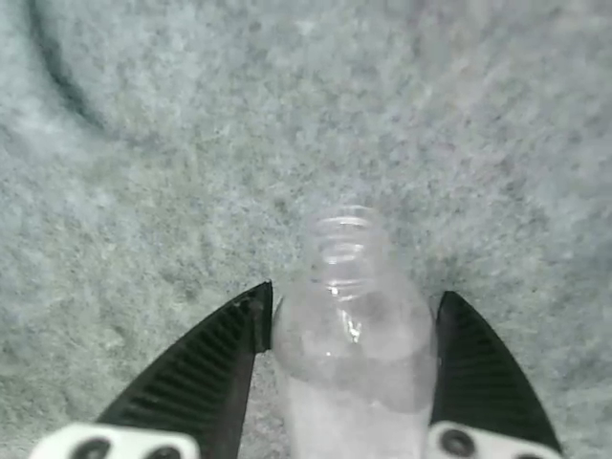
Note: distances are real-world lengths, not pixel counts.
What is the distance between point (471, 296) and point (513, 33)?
7.5 centimetres

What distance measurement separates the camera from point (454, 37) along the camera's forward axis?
0.341ft

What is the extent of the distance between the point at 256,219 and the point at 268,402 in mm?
73

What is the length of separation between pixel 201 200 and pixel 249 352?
4.8 centimetres

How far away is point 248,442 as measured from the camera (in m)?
0.174

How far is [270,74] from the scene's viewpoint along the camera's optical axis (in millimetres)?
113

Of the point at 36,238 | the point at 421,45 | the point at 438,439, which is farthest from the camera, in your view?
the point at 36,238

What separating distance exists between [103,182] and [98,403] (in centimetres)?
9.7

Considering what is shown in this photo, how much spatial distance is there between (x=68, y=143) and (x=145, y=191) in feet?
0.083

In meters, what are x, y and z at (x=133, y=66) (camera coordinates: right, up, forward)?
(-0.049, 0.044, 0.117)

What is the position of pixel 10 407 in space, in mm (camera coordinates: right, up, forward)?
(-131, -76, 183)

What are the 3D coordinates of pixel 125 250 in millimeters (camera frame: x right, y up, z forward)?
(-62, -6, 141)

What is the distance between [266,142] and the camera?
0.396ft

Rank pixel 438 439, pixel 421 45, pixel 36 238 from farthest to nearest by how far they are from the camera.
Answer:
1. pixel 36 238
2. pixel 421 45
3. pixel 438 439

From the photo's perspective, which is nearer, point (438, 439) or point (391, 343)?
point (438, 439)

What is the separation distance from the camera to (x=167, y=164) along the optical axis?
12.7 centimetres

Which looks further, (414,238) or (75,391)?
(75,391)

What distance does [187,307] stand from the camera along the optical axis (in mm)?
147

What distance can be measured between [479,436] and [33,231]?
14.4 cm

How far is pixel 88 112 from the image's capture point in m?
0.122

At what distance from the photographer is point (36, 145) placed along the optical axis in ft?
0.421

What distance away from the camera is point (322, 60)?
0.361ft

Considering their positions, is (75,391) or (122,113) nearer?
(122,113)
